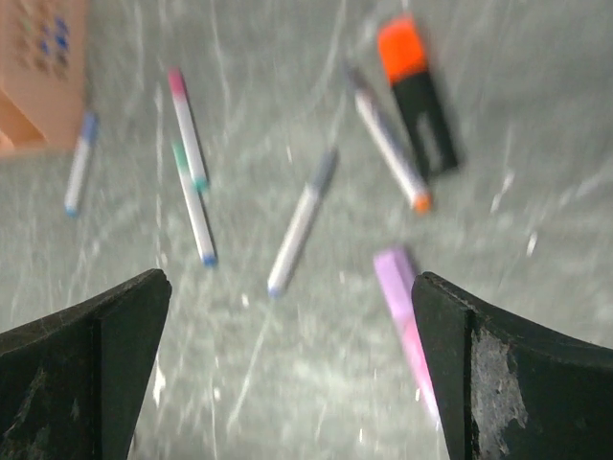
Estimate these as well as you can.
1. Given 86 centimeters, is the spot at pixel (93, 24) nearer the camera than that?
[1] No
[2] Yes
2
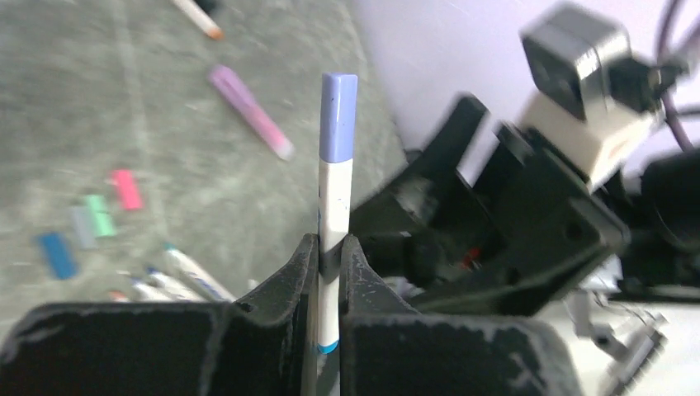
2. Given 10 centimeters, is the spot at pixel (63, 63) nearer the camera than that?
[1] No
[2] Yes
1
